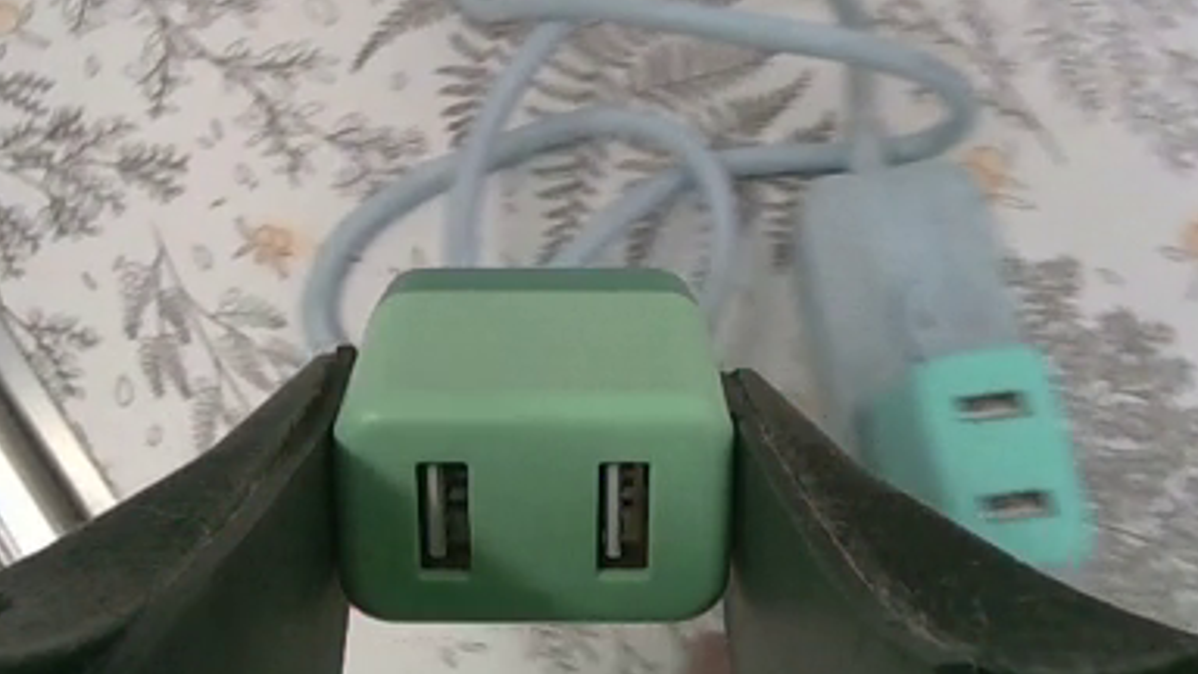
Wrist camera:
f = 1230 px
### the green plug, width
40 millimetres

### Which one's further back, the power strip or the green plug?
the power strip

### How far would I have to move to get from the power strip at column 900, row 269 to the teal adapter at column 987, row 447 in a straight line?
67 millimetres

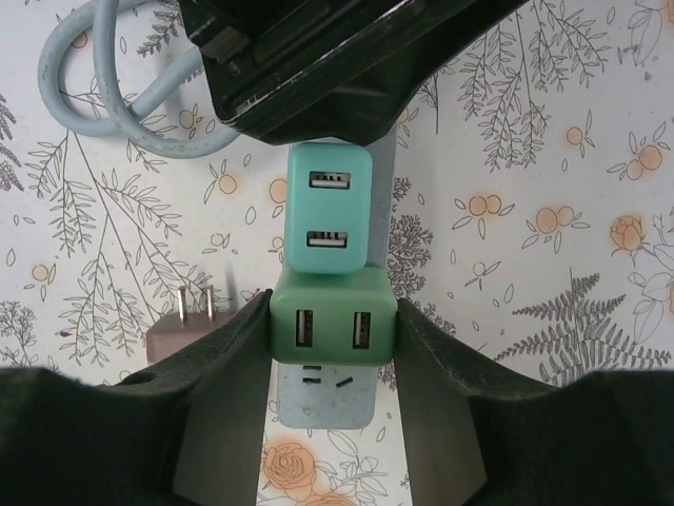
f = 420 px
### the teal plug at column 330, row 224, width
25 millimetres

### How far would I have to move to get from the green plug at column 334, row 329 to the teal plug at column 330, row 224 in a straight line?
32 millimetres

